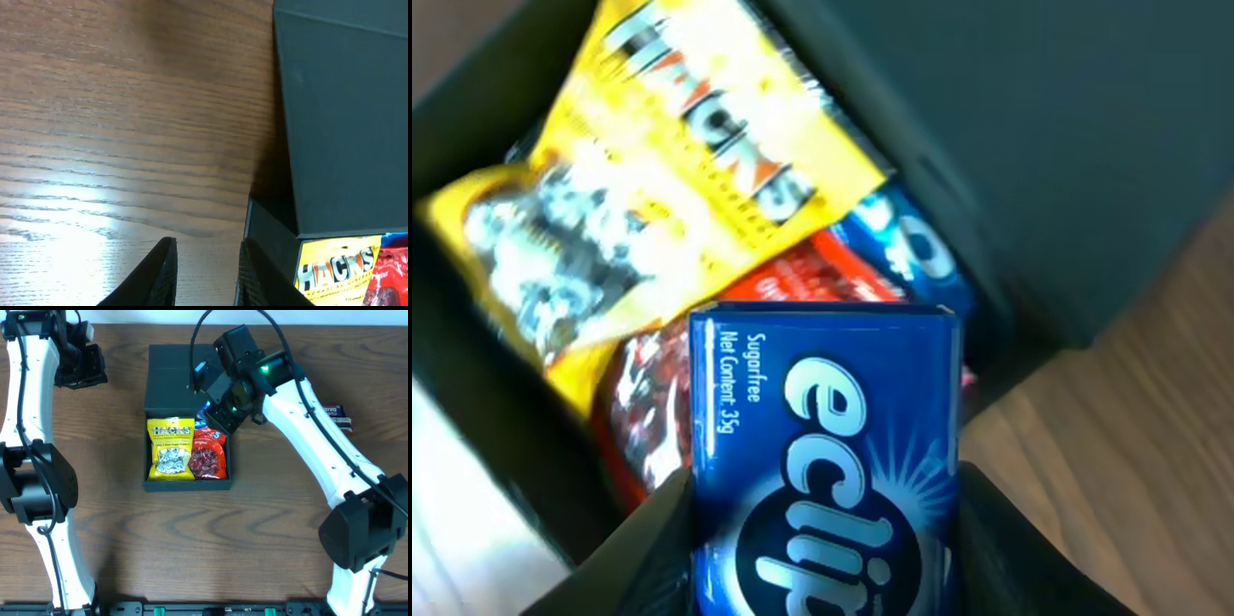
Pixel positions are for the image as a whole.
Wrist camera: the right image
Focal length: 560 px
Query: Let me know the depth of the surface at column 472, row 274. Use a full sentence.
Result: The surface at column 472, row 274 is at a depth of 0.212 m.
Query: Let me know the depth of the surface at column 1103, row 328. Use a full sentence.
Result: The surface at column 1103, row 328 is at a depth of 0.172 m.
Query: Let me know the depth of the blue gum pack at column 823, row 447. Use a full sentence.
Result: The blue gum pack at column 823, row 447 is at a depth of 0.077 m.
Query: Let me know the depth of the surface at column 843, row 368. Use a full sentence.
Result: The surface at column 843, row 368 is at a depth of 0.076 m.
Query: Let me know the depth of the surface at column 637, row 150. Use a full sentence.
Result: The surface at column 637, row 150 is at a depth of 0.192 m.
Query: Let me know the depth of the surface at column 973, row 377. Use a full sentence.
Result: The surface at column 973, row 377 is at a depth of 0.198 m.
